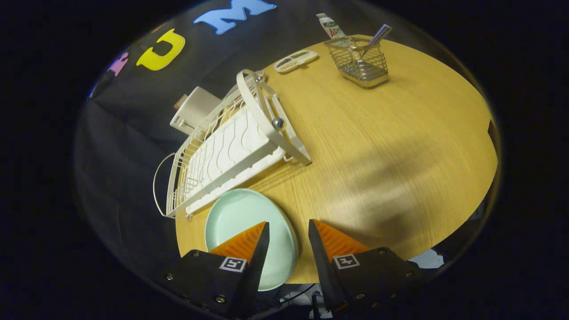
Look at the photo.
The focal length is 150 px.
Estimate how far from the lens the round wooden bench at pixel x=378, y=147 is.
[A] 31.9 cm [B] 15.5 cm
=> B
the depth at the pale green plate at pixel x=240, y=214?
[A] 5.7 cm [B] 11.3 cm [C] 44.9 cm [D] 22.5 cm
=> D
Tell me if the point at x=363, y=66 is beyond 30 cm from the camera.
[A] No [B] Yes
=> A
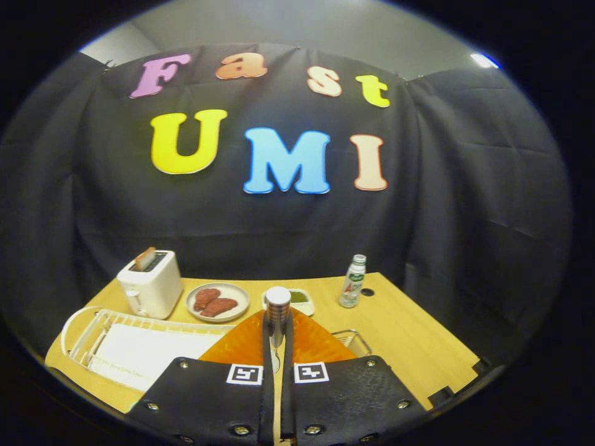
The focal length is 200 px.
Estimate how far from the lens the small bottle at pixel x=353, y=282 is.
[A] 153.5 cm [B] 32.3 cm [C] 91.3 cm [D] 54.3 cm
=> D
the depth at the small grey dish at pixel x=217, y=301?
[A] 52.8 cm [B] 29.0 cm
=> A
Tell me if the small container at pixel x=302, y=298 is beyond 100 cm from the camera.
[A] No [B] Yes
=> A
